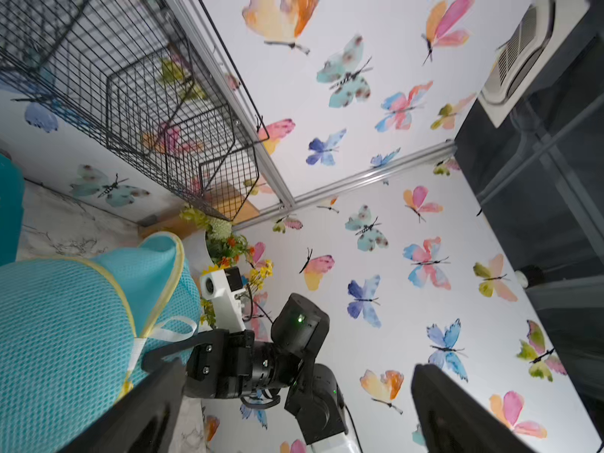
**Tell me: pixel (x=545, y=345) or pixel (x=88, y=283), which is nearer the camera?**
pixel (x=88, y=283)

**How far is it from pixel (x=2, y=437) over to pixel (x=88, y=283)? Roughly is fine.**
My estimate is 0.10 metres.

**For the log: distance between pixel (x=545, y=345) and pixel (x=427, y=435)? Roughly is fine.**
It's about 0.82 metres.

